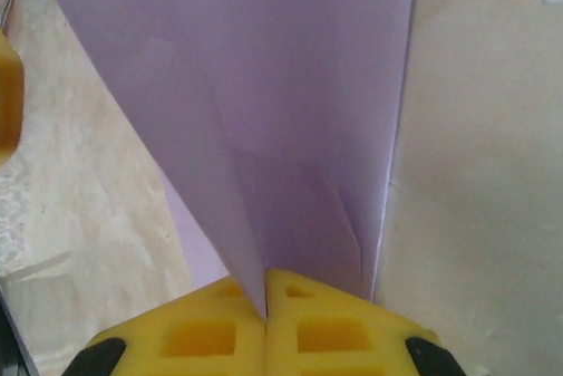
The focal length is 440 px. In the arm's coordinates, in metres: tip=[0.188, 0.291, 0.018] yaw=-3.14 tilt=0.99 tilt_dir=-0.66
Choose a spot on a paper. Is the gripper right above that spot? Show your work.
Paper: at (272, 21)
Going straight down, the gripper lands at: (297, 284)
Error right in the picture ≈ -0.007 m
Error up in the picture ≈ 0.063 m
Picture right, in the arm's axes = (cos(yaw), sin(yaw)) = (cos(-3.14), sin(-3.14)) = (-1.000, -0.002)
Picture up, in the arm's axes = (-sin(yaw), cos(yaw)) = (0.002, -1.000)
Move = error right × picture right + error up × picture up = -0.007 × (-1.000, -0.002) + 0.063 × (0.002, -1.000) = (0.007, -0.063) m
Target = tip + move = (0.188, 0.291) + (0.007, -0.063) = (0.195, 0.228) m
Distance to move = √(0.007² + (-0.063)²) = 0.063 m
Lined up (within 0.02 m)? 0.063 ≥ 0.02, so no
